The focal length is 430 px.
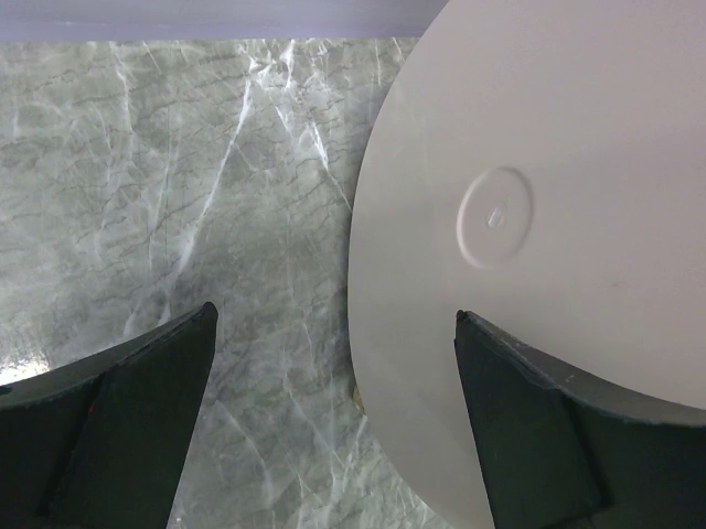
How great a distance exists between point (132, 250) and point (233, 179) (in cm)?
6.8

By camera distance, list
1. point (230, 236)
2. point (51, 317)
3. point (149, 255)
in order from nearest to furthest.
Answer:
point (51, 317)
point (149, 255)
point (230, 236)

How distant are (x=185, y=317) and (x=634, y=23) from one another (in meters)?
0.160

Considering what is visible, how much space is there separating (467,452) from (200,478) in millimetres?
136

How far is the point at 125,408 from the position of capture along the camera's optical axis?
0.296 feet

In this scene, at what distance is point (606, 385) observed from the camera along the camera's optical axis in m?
0.084

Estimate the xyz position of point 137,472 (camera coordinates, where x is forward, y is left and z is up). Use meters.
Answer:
(0.096, 0.048, -0.046)

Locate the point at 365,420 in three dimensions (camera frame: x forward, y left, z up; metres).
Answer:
(0.268, -0.009, -0.095)

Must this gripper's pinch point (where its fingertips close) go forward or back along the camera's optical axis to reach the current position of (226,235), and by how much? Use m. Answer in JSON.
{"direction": "forward", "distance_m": 0.093}

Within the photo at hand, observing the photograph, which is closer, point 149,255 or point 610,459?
point 610,459

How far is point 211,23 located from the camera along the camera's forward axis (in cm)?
25.2

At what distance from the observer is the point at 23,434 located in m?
0.062

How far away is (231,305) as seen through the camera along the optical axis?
0.780 ft

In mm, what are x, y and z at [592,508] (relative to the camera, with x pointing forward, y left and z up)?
(68, -39, -39)

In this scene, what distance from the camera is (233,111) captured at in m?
0.254

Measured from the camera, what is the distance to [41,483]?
0.067 m

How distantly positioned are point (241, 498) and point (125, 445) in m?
0.160

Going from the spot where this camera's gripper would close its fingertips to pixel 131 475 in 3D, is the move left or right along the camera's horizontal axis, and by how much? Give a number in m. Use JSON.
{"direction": "left", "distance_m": 0.042}

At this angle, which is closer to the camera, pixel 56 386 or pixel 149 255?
pixel 56 386

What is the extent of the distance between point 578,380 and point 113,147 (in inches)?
9.10

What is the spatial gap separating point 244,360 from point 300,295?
0.162ft

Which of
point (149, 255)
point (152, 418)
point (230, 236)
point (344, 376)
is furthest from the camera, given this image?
point (344, 376)

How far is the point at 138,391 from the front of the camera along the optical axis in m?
0.096

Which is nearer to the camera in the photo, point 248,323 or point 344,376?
point 248,323

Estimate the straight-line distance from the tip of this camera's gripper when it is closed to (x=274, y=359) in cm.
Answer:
10.9

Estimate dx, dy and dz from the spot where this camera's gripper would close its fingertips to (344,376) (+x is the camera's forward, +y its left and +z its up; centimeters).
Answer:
(11.5, -0.2, -4.9)

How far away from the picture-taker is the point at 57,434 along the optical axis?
70 mm
